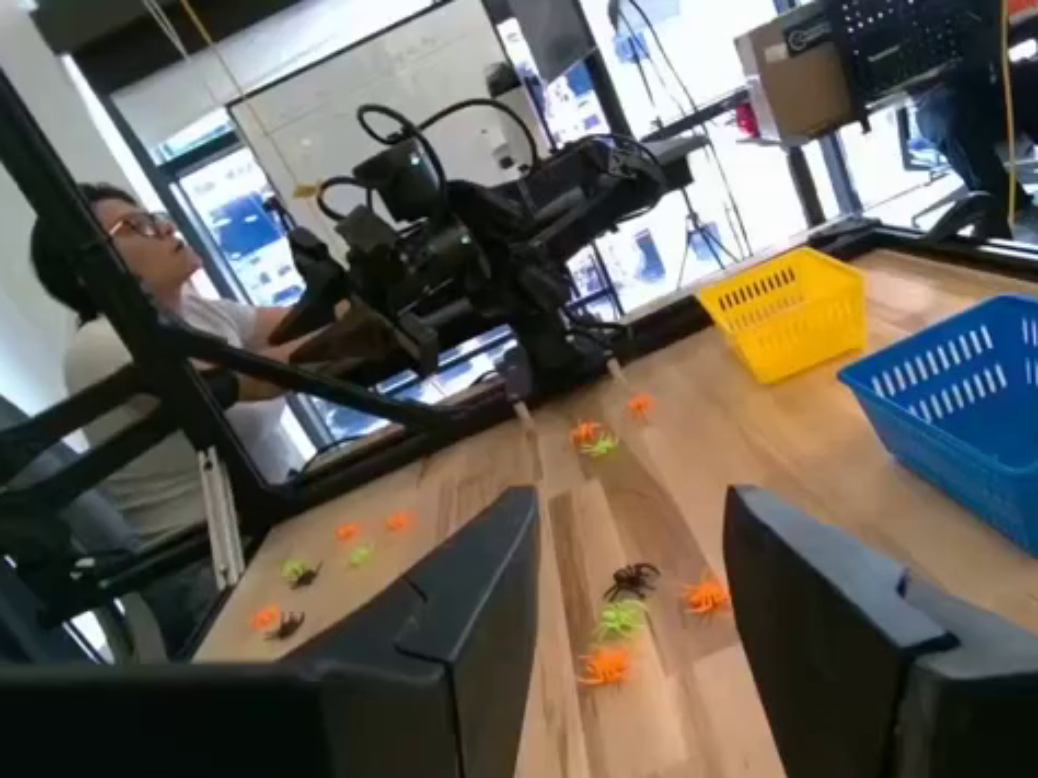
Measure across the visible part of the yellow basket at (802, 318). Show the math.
True size ~ 10.8 cm
Edges: (727, 341), (862, 283)
Size in the image = sqrt((862 - 727)**2 + (341 - 283)**2) = 147 px
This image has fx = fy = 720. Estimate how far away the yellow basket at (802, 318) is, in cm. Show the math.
Distance = focal length * true size / size in the image = 720 * 10.8 / 147 = 52.9 cm
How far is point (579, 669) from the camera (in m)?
0.372
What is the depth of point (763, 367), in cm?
56.5
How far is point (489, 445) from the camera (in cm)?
72.1
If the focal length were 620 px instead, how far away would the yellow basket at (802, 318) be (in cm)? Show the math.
Distance = focal length * true size / size in the image = 620 * 10.8 / 147 = 45.6 cm
